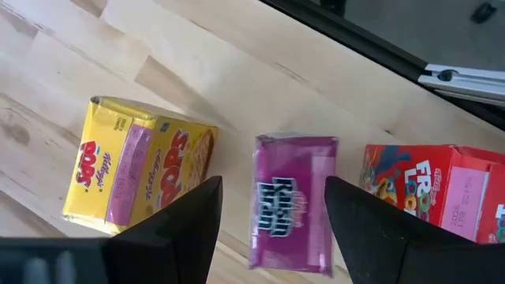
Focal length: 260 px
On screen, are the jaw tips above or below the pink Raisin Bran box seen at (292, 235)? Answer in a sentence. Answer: The jaw tips appear above the pink Raisin Bran box seen at (292, 235) in the frame.
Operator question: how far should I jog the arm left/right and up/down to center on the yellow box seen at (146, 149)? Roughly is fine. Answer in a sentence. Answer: In the wrist camera view, aligning the jaws with the yellow box seen at (146, 149) takes a move of 3 in to the left and 0 in up.
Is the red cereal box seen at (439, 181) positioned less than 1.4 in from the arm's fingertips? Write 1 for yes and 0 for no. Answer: 0
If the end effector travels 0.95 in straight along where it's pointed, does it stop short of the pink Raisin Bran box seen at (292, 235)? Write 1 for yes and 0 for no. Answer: 0
